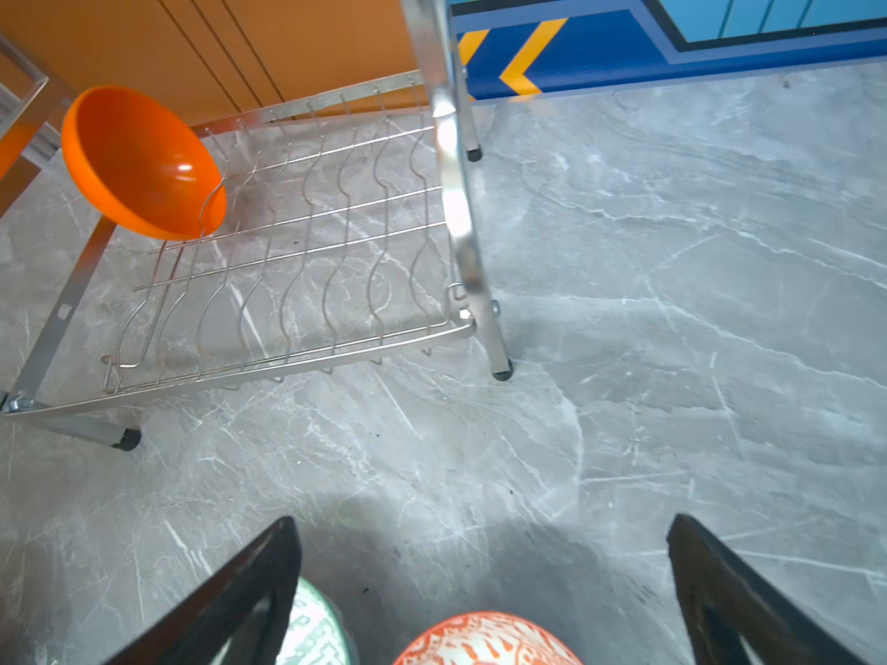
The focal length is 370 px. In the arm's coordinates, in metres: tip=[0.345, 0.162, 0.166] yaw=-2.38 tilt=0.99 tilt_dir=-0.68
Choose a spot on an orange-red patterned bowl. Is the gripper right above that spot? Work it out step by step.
Orange-red patterned bowl: at (479, 638)
Spot straight below the gripper: (525, 541)
Error right in the picture ≈ -0.019 m
Error up in the picture ≈ -0.037 m
Picture right, in the arm's axes = (cos(yaw), sin(yaw)) = (cos(-2.38), sin(-2.38)) = (-0.724, -0.690)
Picture up, in the arm's axes = (-sin(yaw), cos(yaw)) = (0.690, -0.724)
Move = error right × picture right + error up × picture up = -0.019 × (-0.724, -0.690) + (-0.037) × (0.690, -0.724) = (-0.012, 0.040) m
Target = tip + move = (0.345, 0.162) + (-0.012, 0.040) = (0.333, 0.202) m
Length of the move = √((-0.012)² + 0.040²) = 0.042 m
Lined up (within 0.02 m)? 0.042 ≥ 0.02, so no
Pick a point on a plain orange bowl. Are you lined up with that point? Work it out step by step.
Plain orange bowl: at (143, 169)
Spot straight below the gripper: (525, 541)
Error right in the picture ≈ -0.292 m
Error up in the picture ≈ 0.252 m
Picture right, in the arm's axes = (cos(yaw), sin(yaw)) = (cos(-2.38), sin(-2.38)) = (-0.724, -0.690)
Picture up, in the arm's axes = (-sin(yaw), cos(yaw)) = (0.690, -0.724)
Move = error right × picture right + error up × picture up = -0.292 × (-0.724, -0.690) + 0.252 × (0.690, -0.724) = (0.385, 0.019) m
Target = tip + move = (0.345, 0.162) + (0.385, 0.019) = (0.730, 0.181) m
Length of the move = √(0.385² + 0.019²) = 0.385 m
Lined up (within 0.02 m)? 0.385 ≥ 0.02, so no
